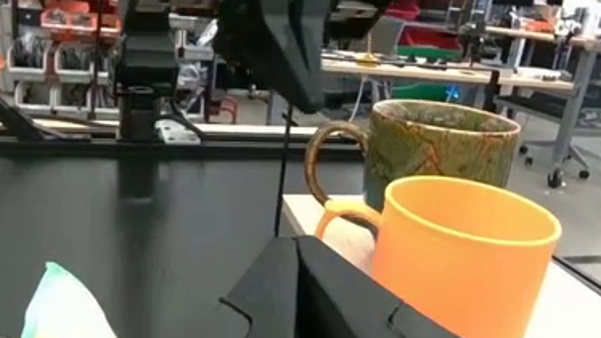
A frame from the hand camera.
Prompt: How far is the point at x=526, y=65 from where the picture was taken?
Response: Roughly 145.2 inches from the viewpoint.

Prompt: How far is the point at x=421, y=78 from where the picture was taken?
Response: Roughly 96.4 inches from the viewpoint.

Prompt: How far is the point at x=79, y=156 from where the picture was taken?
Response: Roughly 25.6 inches from the viewpoint.

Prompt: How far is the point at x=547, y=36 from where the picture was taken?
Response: Roughly 130.5 inches from the viewpoint.

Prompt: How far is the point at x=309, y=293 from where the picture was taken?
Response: Roughly 3.4 inches from the viewpoint.

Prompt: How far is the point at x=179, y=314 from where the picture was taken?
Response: Roughly 15.0 inches from the viewpoint.

